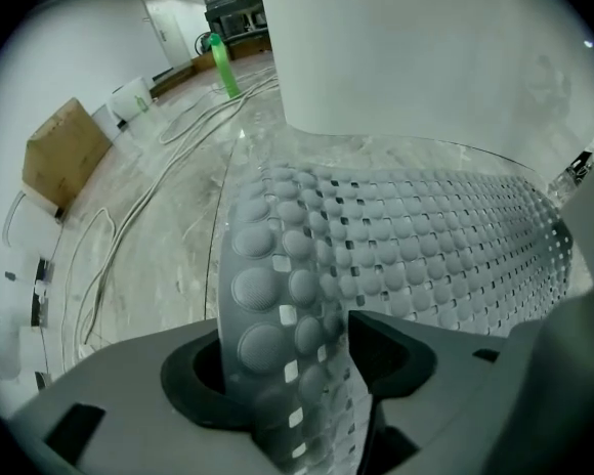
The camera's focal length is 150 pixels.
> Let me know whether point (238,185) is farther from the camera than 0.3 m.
no
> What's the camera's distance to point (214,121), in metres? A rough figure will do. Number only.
0.34
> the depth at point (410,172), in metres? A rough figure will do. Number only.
0.19
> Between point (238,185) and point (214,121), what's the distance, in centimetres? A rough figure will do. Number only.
30
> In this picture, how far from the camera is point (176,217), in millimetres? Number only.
210
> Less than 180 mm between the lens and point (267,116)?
no
